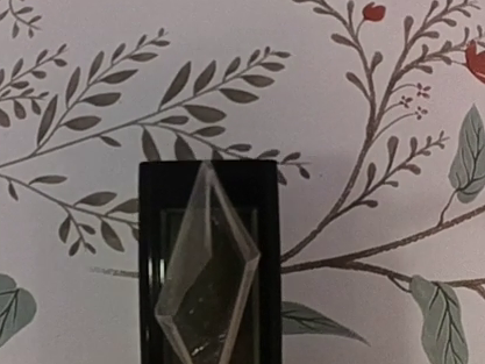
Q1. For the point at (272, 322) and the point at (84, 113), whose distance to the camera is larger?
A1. The point at (84, 113).

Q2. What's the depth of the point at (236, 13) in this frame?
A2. 4.5 inches.

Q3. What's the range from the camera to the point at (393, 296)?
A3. 4.0 inches.

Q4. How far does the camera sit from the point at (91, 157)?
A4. 4.1 inches.

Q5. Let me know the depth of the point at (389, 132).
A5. 4.3 inches.

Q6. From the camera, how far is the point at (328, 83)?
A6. 4.3 inches.

